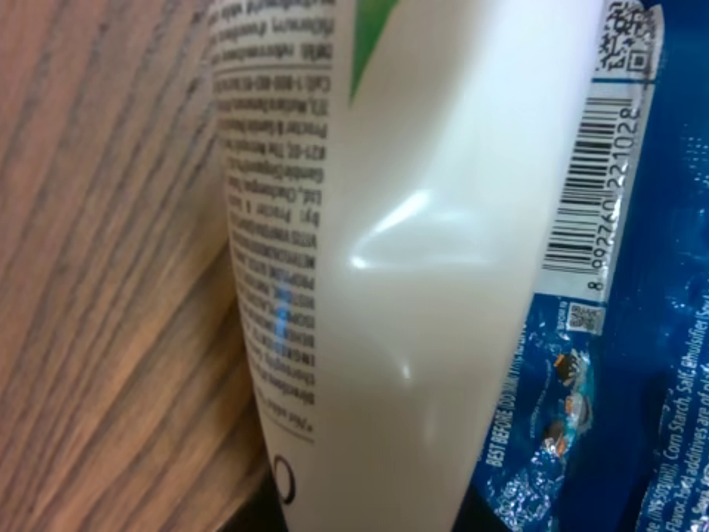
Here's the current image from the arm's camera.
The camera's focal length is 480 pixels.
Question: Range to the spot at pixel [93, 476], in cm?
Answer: Maybe 12.4 cm.

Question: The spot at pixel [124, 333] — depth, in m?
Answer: Looks like 0.114 m.

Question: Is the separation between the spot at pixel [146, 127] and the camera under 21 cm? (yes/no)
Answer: Yes

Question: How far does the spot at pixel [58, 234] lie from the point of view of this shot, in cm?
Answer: 10.9 cm.

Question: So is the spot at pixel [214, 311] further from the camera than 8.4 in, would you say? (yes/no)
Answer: No

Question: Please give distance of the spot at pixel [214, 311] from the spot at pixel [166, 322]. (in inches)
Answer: approx 0.5 in

